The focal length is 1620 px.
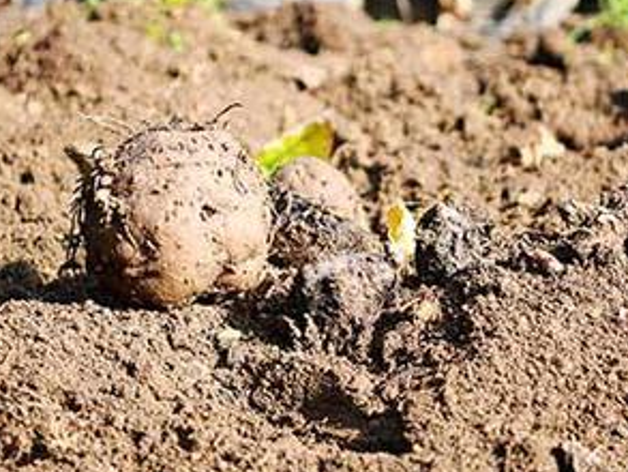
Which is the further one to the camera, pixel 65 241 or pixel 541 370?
pixel 65 241

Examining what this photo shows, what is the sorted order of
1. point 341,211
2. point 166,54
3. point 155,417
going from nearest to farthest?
point 155,417
point 341,211
point 166,54

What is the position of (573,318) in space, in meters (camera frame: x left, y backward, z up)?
(-0.65, -4.08, -0.21)

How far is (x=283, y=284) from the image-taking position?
4231 millimetres

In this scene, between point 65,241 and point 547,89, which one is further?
point 547,89

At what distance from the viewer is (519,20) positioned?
21.9 feet

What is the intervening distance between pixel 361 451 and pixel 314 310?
1.40 feet

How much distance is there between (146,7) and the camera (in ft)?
20.2

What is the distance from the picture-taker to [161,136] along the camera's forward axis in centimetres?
418

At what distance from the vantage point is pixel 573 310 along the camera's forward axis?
4.10 m

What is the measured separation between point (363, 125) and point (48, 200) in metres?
1.22

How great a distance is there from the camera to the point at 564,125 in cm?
567

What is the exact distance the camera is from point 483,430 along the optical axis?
12.3ft

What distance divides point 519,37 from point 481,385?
9.88 feet

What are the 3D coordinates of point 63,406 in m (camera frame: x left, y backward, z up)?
(0.58, -3.80, -0.40)

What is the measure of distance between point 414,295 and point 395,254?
191 millimetres

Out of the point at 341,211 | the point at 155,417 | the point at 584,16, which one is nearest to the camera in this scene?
the point at 155,417

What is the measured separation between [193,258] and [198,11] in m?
2.32

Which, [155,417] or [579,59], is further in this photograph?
[579,59]

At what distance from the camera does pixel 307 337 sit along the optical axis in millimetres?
4035

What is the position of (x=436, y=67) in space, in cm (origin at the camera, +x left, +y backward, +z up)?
(-47, -617, 64)

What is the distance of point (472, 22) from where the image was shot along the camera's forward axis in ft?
21.9

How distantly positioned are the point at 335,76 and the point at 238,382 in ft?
7.31
